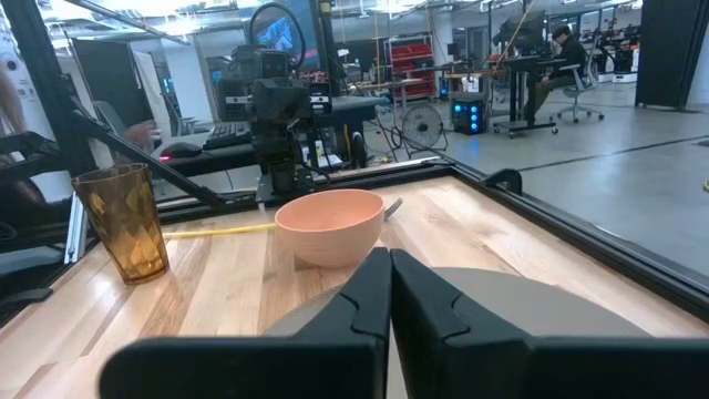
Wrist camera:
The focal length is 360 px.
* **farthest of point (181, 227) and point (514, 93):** point (514, 93)
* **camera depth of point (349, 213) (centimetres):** 54.6
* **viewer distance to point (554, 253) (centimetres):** 44.6
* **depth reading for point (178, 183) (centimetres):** 70.3
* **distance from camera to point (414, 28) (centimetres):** 477.9
